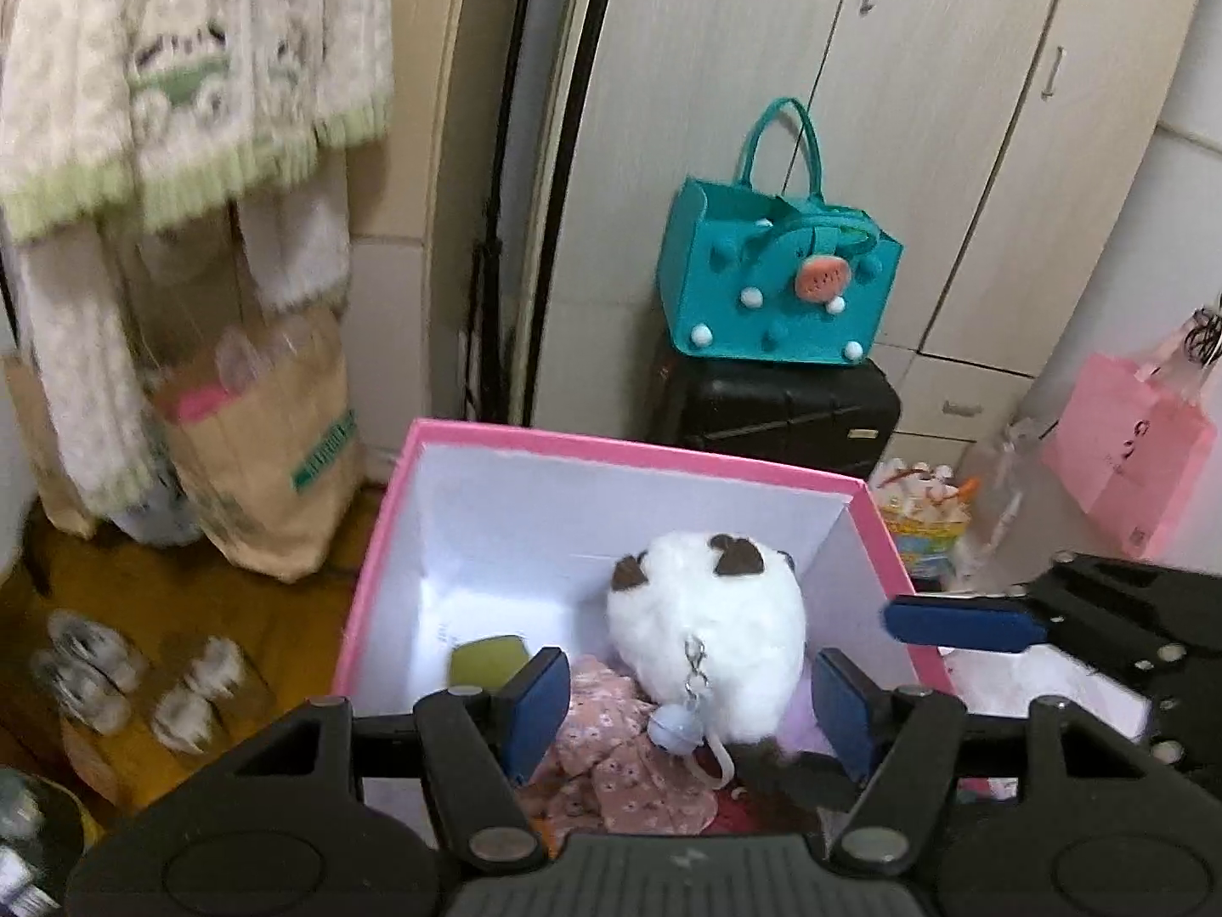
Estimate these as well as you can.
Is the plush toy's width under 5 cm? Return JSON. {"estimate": false}
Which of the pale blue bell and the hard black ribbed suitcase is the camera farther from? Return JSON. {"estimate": "hard black ribbed suitcase"}
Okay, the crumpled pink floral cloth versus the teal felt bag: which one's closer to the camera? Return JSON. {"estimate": "crumpled pink floral cloth"}
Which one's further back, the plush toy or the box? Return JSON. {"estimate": "box"}
